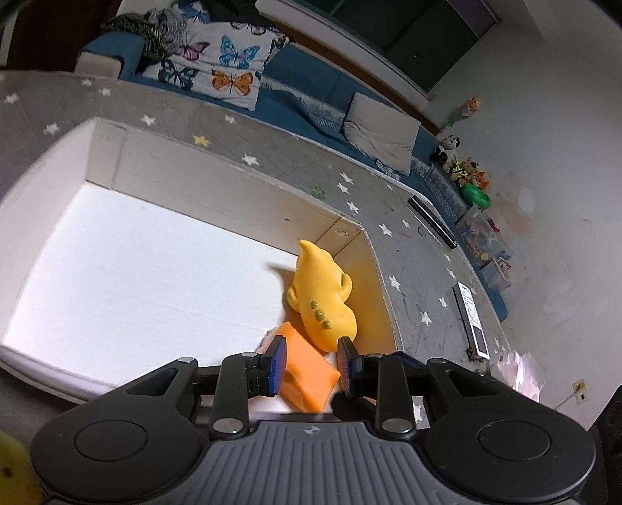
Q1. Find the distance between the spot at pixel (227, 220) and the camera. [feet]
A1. Roughly 0.9 feet

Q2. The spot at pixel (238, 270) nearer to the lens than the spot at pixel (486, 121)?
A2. Yep

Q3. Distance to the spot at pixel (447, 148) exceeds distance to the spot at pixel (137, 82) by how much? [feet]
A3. Roughly 4.4 feet

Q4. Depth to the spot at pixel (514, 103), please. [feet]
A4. Roughly 5.6 feet

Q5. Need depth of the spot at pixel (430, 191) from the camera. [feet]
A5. Roughly 7.1 feet

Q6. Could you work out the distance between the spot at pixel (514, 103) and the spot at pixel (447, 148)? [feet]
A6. Roughly 2.7 feet

